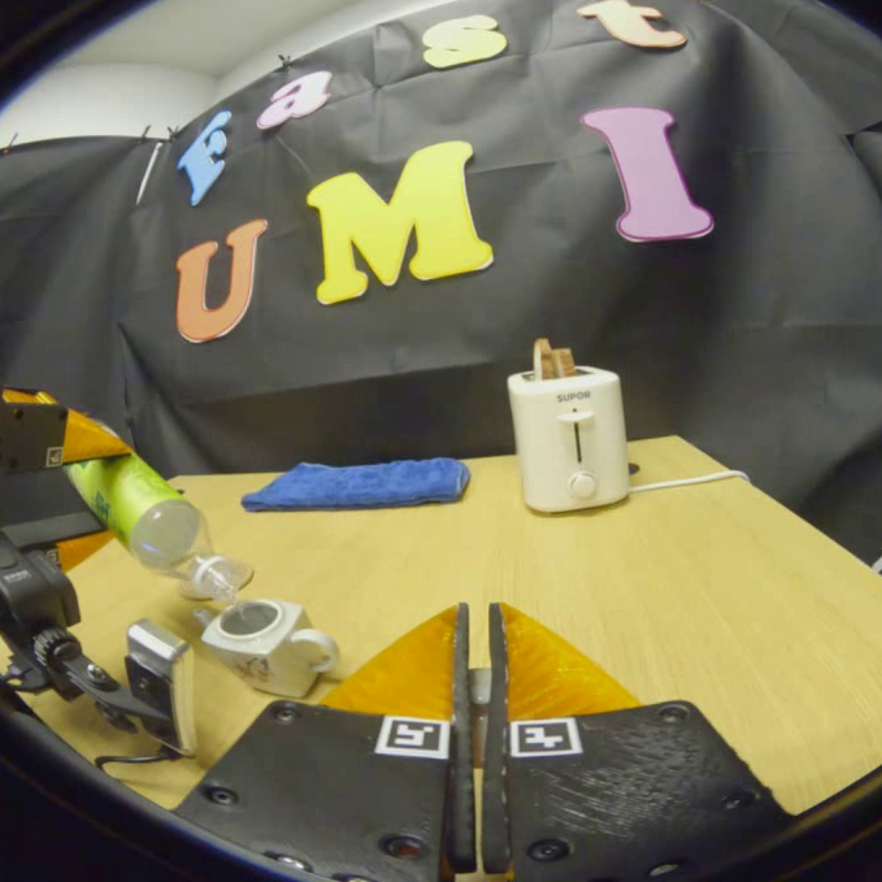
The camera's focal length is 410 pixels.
(1) Does the blue cloth or the white toaster sit farther from the camera?
a: the white toaster
b: the blue cloth
Solution: b
(2) Would a ruler show the white toaster as wider than 60 mm?
a: No
b: Yes
Solution: b
